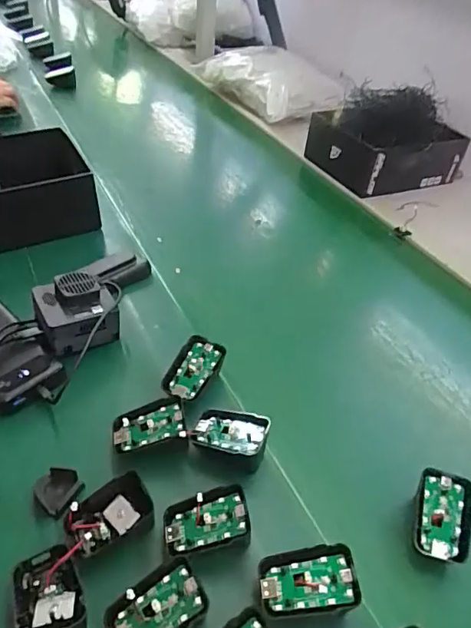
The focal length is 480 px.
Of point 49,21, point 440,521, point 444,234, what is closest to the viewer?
point 440,521

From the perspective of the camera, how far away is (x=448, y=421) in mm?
506

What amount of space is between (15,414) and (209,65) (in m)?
1.059

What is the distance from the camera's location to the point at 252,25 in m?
1.593

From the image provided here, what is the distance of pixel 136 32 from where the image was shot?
169.4cm

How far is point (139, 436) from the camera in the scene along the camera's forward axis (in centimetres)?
43.8

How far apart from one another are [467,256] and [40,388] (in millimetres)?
655

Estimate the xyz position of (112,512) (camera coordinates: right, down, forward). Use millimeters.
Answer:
(-101, 162, 395)

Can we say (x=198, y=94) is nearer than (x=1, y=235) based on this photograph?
No

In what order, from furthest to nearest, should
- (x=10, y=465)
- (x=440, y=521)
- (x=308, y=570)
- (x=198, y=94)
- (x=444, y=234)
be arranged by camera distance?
(x=198, y=94) → (x=444, y=234) → (x=10, y=465) → (x=440, y=521) → (x=308, y=570)

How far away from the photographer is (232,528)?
14.66 inches

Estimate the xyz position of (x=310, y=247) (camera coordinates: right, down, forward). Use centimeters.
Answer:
(18.6, -16.5, 120.5)

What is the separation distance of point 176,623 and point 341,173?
2.714 feet

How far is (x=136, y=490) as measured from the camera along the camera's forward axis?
1.296ft

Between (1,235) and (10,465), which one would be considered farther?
(1,235)

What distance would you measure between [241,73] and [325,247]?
47.4 cm

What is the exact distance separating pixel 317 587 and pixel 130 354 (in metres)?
0.312

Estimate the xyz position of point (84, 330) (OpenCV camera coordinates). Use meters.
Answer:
(-0.161, 0.018, 0.517)

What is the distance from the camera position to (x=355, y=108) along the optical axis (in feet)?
2.987

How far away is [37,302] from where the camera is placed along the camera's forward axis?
1.702 feet

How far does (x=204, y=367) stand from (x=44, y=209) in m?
0.340

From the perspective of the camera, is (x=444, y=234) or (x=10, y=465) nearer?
(x=10, y=465)

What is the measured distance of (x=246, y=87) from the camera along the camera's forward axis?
1176mm
